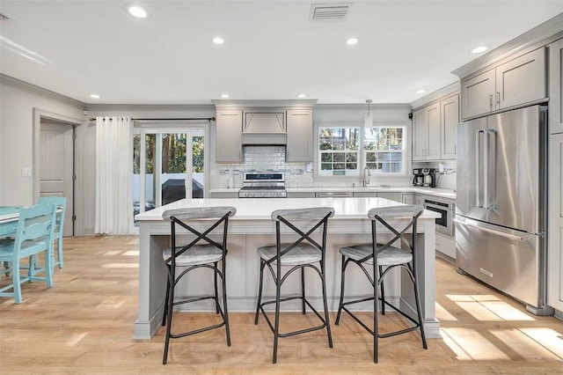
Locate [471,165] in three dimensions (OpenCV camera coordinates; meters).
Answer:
(2.07, -0.24, 3.06)

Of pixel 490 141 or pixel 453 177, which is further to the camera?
pixel 453 177

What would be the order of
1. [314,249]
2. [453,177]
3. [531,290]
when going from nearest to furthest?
1. [314,249]
2. [531,290]
3. [453,177]

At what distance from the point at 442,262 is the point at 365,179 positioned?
195cm

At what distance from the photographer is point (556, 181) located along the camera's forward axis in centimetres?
227

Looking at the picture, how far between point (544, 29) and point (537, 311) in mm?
2388

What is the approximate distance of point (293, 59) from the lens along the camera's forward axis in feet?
10.2

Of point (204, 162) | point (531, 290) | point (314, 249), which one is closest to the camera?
point (314, 249)

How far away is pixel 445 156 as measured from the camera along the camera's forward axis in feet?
14.0

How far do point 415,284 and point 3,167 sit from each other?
5.07 m

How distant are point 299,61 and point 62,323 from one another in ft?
10.9

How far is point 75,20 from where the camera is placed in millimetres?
2348

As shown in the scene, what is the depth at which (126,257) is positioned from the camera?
3.99 m

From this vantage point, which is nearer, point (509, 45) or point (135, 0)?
point (135, 0)

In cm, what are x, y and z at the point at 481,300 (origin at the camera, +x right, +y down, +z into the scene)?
(192, 108, 268)

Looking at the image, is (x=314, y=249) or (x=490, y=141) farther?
(x=490, y=141)

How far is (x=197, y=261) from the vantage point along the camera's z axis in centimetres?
188

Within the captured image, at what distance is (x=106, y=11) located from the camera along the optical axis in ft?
7.23

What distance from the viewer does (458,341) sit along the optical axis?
2016 millimetres

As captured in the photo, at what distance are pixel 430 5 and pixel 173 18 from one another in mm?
2034

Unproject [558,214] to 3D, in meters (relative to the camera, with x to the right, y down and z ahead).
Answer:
(2.24, 0.22, 2.27)

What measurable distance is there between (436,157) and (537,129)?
2.15 meters

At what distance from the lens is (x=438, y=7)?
2.16 meters
